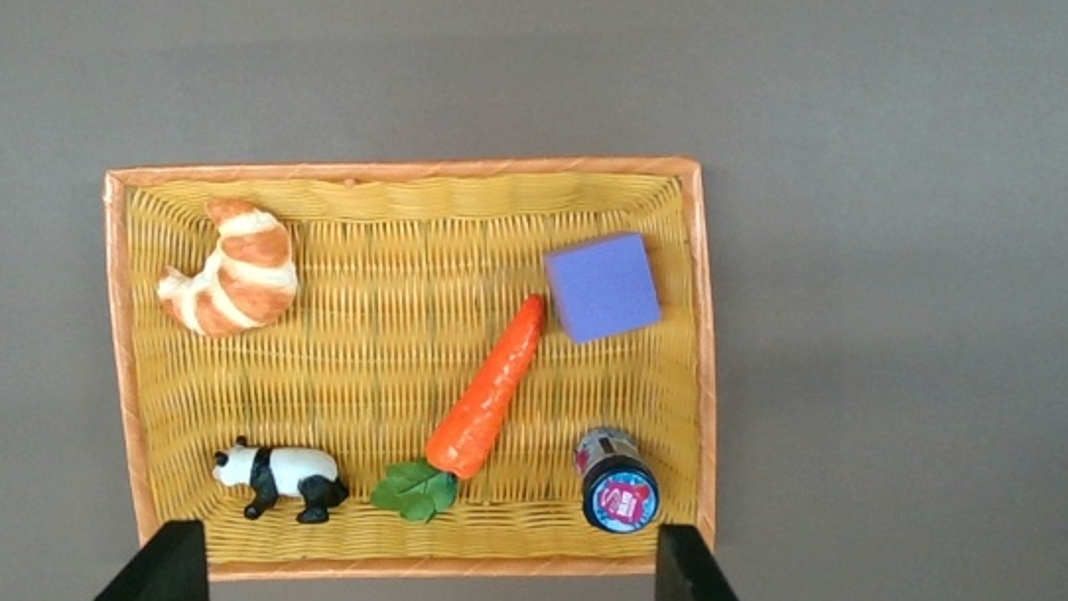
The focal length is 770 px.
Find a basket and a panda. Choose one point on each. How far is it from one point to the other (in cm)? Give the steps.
Basket: at (418, 257), depth ≈ 56.4 cm
Panda: at (286, 469), depth ≈ 54.4 cm
Offset in the image plane ≈ 17.8 cm
Depth offset = 56.4 − 54.4 = 2.0 cm
Total distance = √(offset in the image plane² + depth offset²) = √(17.8² + 2.0²) = 17.9 cm
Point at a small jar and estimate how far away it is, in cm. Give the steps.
Pixel: (619, 487)
Edges: (585, 485), (651, 473)
Size in the image = √((651 − 585)² + (485 − 473)²) = 67 px
Physical size ≈ 4.3 cm
Depth = focal length × physical size ÷ size in the image = 770 × 4.3 ÷ 67 = 49.4 cm
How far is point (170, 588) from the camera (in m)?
0.133
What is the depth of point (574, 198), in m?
0.536
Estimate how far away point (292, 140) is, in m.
0.559
